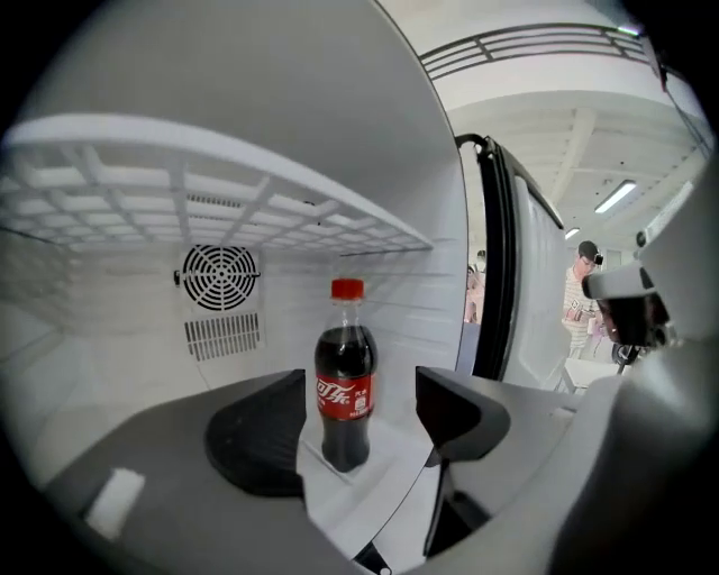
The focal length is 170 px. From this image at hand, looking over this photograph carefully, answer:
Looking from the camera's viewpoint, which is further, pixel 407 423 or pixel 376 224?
pixel 407 423

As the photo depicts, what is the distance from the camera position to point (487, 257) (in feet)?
0.520

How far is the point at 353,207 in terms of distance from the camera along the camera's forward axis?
0.076m

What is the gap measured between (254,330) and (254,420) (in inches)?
6.83

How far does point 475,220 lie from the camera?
16.4 centimetres

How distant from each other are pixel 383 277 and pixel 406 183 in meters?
0.130

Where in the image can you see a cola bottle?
[345, 388]

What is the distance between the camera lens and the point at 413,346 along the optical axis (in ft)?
0.678

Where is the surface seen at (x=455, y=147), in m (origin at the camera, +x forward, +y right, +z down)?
(0.143, 0.106, -0.156)

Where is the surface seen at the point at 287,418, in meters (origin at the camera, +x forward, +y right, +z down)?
(0.066, -0.035, 0.063)

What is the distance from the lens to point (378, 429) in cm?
25.0

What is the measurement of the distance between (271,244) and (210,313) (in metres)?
0.102

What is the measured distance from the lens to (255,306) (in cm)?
18.9

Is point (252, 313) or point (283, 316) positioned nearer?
point (252, 313)

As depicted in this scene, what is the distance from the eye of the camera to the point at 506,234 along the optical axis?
0.144m

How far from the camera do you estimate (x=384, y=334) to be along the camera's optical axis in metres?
0.233

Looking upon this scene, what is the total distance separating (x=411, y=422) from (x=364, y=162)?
372 millimetres

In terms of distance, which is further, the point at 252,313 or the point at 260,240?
the point at 252,313
